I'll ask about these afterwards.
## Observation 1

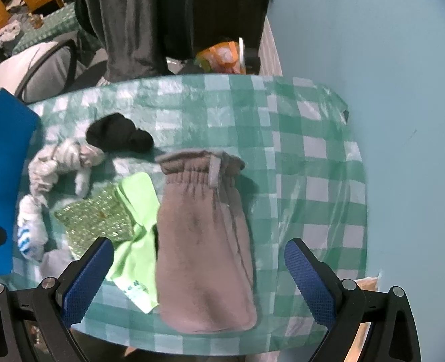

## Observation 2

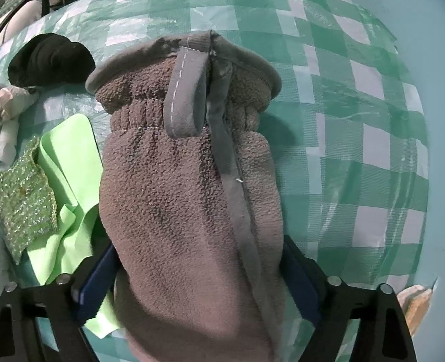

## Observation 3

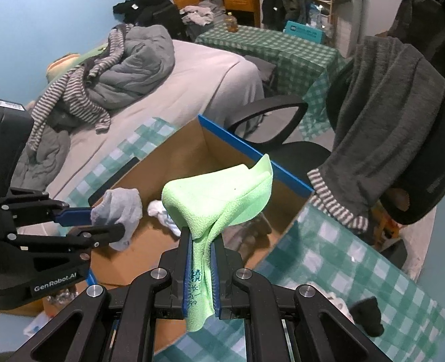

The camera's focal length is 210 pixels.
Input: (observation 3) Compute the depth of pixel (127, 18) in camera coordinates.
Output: 137.4 cm
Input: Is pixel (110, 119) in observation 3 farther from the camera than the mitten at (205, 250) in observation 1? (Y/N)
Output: Y
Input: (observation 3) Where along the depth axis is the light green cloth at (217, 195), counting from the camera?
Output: 12.1 cm
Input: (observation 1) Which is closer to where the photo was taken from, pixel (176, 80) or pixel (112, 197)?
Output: pixel (112, 197)
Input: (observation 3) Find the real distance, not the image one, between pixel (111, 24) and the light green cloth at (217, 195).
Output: 225.3 cm
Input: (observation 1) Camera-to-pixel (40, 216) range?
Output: 20.8 cm
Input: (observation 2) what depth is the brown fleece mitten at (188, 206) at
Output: 7.6 cm
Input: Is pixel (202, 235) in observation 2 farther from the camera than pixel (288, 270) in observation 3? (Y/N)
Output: N
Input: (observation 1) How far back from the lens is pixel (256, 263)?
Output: 22.8 cm
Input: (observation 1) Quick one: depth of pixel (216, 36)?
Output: 90.3 cm
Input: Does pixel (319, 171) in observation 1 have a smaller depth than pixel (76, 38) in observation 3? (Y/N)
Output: Y
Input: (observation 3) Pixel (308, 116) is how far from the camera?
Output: 138.5 cm
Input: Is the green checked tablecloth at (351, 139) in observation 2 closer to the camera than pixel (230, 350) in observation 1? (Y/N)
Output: Y
